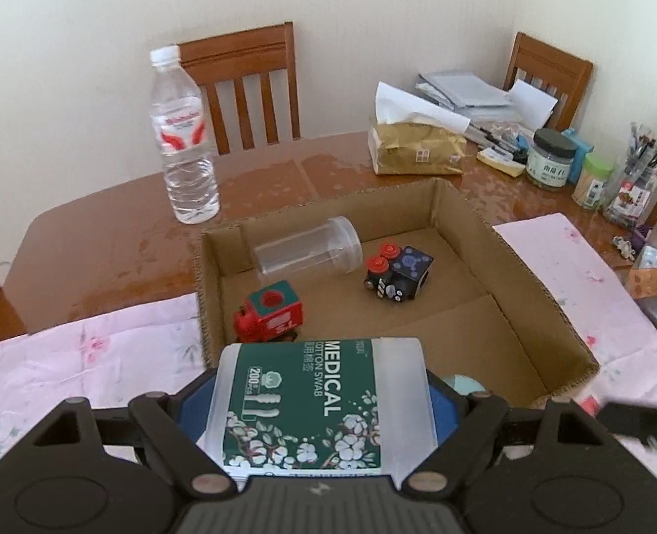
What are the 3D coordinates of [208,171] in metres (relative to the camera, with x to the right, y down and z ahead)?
(-0.141, -0.114, 0.411)

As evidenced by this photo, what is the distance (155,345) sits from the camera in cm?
30.7

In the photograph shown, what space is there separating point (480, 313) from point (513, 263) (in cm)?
5.6

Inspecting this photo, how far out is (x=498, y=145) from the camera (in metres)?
0.560

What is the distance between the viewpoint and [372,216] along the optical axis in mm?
364

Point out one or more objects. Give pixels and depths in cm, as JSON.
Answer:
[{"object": "shallow cardboard box", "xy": [515, 272], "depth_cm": 27.6}, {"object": "white cotton swab box", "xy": [319, 406], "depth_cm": 11.7}]

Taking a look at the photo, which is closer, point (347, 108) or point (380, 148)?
point (380, 148)

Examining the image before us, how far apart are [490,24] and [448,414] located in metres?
1.564

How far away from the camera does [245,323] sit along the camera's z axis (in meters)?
0.257

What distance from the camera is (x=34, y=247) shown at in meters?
0.431

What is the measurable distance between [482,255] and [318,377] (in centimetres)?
24.8

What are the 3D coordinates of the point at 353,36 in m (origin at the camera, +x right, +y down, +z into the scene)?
(0.089, -0.772, 1.060)

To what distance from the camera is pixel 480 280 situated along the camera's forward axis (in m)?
0.331

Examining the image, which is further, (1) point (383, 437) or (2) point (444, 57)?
(2) point (444, 57)

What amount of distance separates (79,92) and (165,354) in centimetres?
105.6

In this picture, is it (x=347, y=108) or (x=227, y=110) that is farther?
(x=347, y=108)

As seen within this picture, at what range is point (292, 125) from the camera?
1.127 meters

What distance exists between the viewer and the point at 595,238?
409mm
